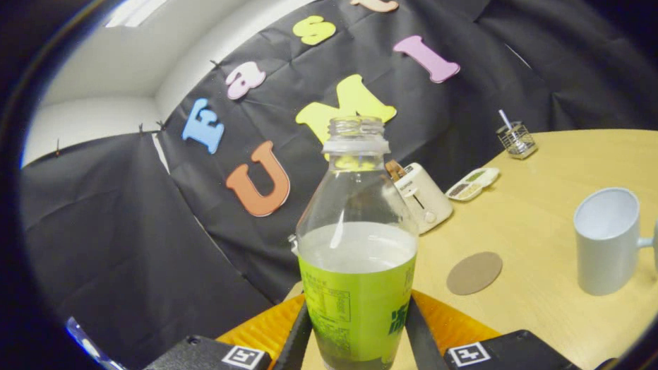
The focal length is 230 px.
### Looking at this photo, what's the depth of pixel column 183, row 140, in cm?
112.4

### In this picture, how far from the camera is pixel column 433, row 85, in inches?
28.9

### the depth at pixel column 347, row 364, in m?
0.100

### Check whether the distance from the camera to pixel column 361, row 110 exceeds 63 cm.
yes

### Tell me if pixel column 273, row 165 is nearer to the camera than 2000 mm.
yes

